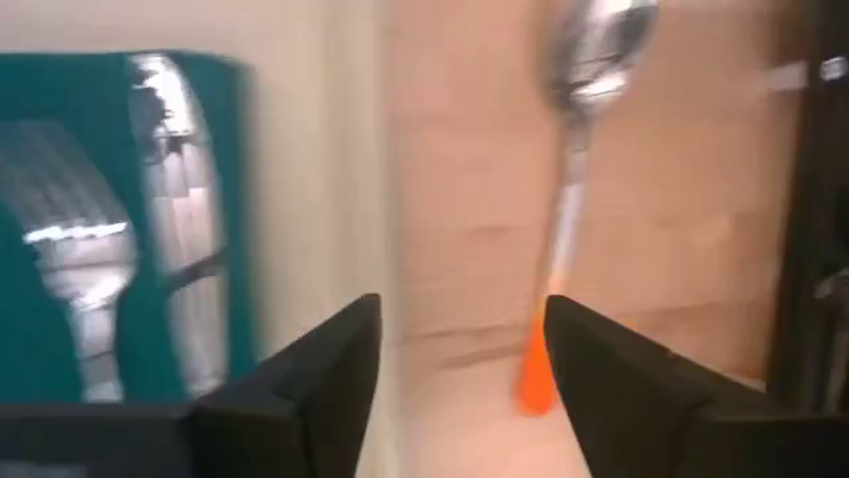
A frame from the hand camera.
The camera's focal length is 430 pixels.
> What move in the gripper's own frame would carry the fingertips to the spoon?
61mm right, then 70mm up, then 96mm forward
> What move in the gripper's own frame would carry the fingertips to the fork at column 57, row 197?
141mm left, then 16mm up, then 50mm forward
